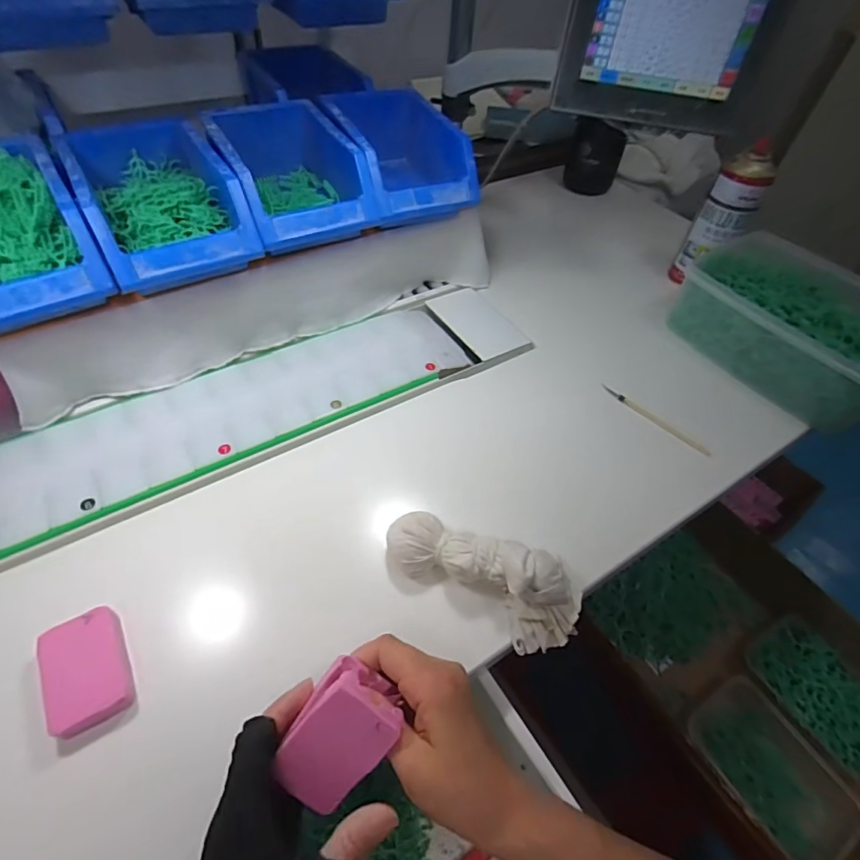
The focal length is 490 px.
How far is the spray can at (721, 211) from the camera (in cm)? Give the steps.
Edges: (761, 139), (681, 283)
Real size ≈ 21.5 cm
Apparent size = √((761 - 681)² + (283 - 139)²) = 165 px
Depth = focal length · real size / apparent size = 490 · 21.5 / 165 = 63.8 cm
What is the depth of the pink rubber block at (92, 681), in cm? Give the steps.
Edges: (70, 619), (96, 726)
Real size ≈ 7.4 cm
Apparent size = √((96 - 70)² + (726 - 619)²) = 110 px
Depth = focal length · real size / apparent size = 490 · 7.4 / 110 = 33.0 cm
